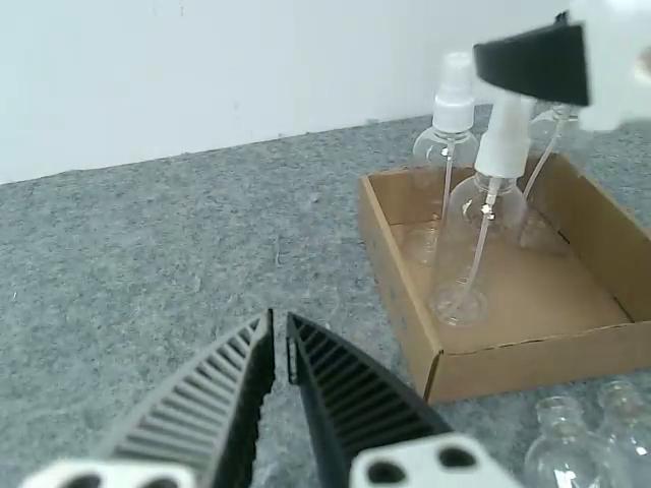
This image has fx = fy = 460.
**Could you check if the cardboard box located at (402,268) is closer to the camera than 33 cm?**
yes

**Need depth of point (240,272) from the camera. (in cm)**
33.2

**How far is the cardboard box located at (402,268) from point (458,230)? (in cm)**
3.7

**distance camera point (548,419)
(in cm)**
21.1

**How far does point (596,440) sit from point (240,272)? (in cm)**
23.6

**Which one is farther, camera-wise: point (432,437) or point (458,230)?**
point (458,230)

